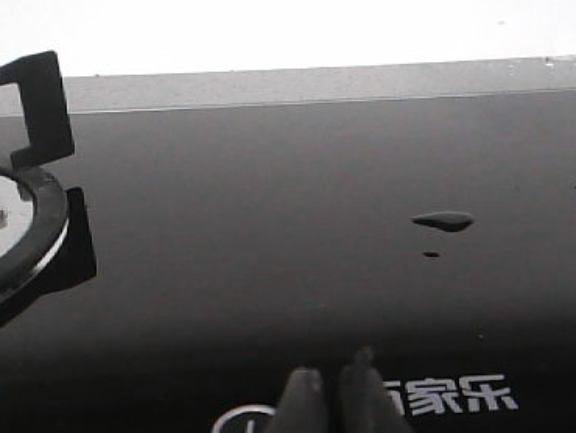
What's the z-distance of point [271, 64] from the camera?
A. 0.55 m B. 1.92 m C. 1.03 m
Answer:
A
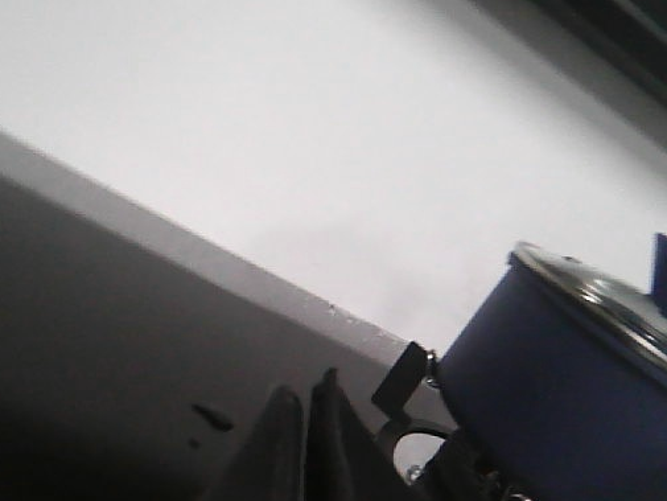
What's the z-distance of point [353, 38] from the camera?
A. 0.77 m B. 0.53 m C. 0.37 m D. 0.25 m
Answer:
B
